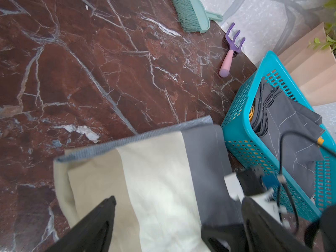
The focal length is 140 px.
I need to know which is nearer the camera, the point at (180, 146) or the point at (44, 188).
The point at (44, 188)
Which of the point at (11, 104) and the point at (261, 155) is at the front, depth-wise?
The point at (11, 104)
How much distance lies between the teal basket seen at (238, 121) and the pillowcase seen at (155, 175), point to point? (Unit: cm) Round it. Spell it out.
Seventeen centimetres
